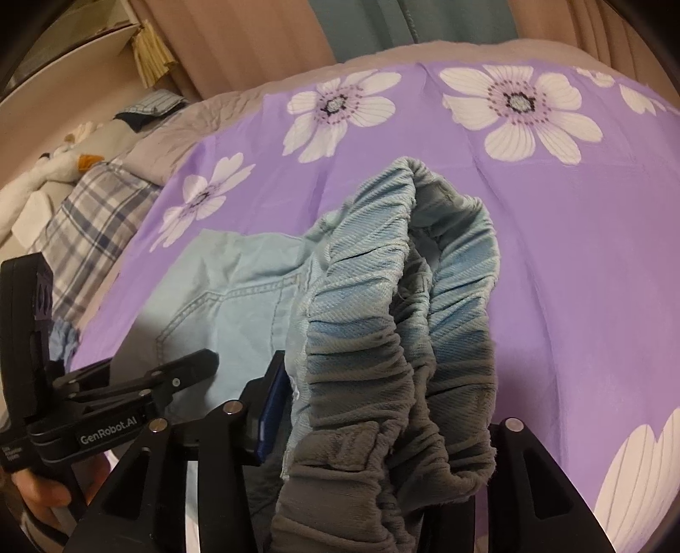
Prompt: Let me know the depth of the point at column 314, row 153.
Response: 13.6 inches.

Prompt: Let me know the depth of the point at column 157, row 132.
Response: 24.2 inches.

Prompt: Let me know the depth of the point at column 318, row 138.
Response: 14.1 inches.

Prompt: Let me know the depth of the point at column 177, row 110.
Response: 34.1 inches.

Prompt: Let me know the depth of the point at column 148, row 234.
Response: 18.1 inches.

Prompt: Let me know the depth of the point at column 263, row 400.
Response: 3.1 inches.

